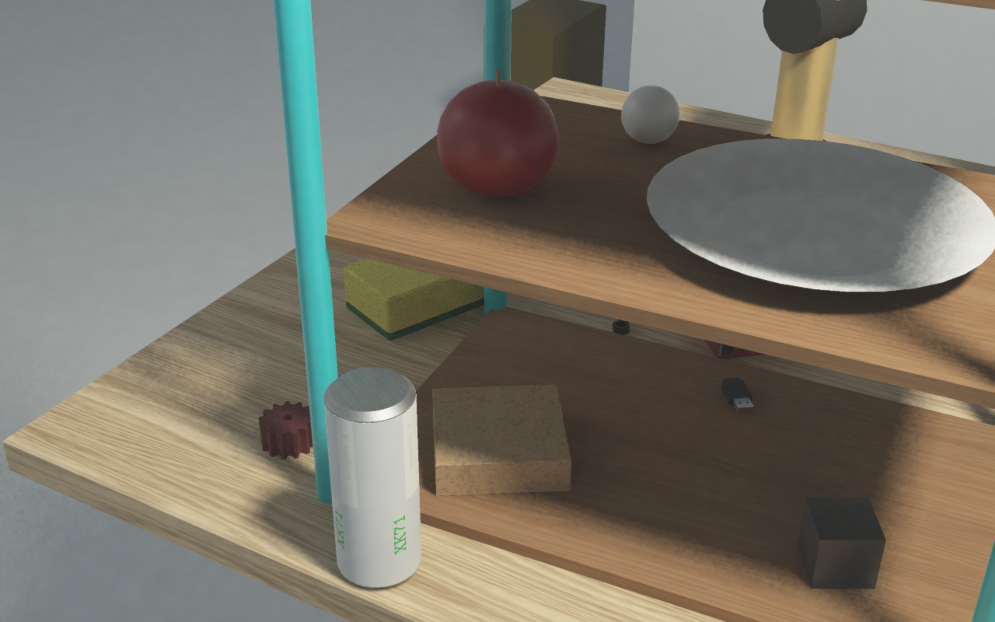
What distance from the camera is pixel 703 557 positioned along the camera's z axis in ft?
2.513

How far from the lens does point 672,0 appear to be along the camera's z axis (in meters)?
2.219

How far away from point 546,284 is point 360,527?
0.186 metres

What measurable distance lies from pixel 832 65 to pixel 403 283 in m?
0.499

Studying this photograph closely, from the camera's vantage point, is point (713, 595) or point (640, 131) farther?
point (640, 131)

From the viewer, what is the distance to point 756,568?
0.758m

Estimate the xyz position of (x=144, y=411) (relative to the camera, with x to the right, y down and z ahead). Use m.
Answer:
(-0.263, 0.075, 0.911)

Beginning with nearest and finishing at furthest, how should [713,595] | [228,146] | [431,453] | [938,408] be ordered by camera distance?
1. [713,595]
2. [431,453]
3. [938,408]
4. [228,146]

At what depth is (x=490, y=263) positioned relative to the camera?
695 mm

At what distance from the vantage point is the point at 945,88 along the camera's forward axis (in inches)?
80.60

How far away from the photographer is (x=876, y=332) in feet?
2.081

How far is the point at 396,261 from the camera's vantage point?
2.327 ft

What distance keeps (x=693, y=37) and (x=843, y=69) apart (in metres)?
0.280

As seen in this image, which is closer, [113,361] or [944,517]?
[944,517]

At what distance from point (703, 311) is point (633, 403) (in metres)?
0.266

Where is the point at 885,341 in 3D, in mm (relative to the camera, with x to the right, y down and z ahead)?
(199, 16, 627)

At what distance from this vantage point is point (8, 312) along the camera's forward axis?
2.739m

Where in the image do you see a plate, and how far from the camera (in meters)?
(822, 214), 0.742 meters

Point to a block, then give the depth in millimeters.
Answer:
[840, 543], 724 millimeters
